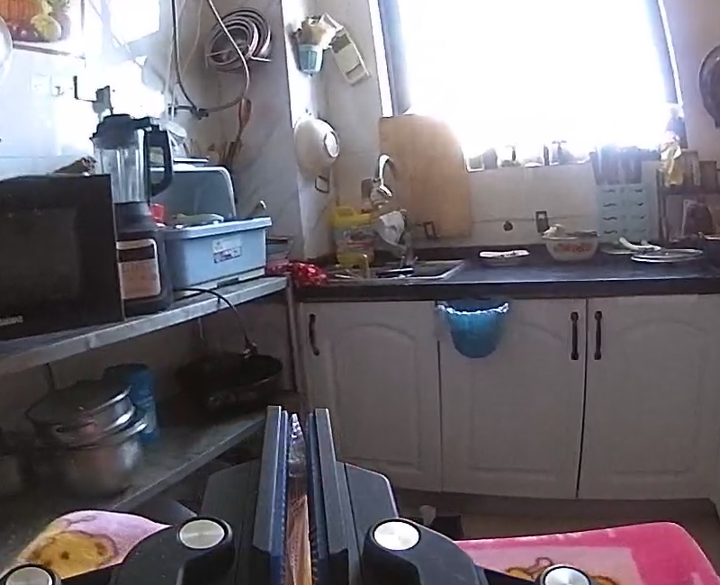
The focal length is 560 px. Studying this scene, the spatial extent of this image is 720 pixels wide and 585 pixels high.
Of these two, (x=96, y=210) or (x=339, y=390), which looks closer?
(x=96, y=210)

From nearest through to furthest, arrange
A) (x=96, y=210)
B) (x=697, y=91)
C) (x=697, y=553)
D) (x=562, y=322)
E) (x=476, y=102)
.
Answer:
1. (x=697, y=553)
2. (x=96, y=210)
3. (x=562, y=322)
4. (x=697, y=91)
5. (x=476, y=102)

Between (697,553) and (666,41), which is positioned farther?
(666,41)

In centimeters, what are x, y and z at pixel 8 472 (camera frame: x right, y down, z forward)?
(-71.7, 38.1, 93.2)

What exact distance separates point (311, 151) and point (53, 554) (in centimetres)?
159.2

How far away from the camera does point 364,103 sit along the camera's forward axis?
205.1 centimetres

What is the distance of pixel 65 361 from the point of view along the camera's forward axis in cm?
127.2

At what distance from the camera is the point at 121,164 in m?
1.109

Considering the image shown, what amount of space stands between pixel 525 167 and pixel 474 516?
1.187 m

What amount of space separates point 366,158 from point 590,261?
93.1cm

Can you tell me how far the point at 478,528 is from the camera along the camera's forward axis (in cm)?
148.1

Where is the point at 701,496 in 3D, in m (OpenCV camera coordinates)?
(0.991, 0.570, 1.279)

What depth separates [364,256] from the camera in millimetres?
1824

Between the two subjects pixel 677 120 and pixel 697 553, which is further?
pixel 677 120

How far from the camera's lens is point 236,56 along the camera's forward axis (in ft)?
5.599

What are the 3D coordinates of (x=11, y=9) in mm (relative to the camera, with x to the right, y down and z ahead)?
(-871, -736, 1070)

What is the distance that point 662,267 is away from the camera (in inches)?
53.43

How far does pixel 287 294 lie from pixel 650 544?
1240mm

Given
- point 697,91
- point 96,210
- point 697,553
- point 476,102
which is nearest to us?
point 697,553

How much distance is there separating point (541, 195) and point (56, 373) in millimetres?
1639

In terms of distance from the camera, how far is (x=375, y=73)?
2026 mm

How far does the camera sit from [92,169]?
3.219 ft

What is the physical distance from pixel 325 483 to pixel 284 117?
1.882 m
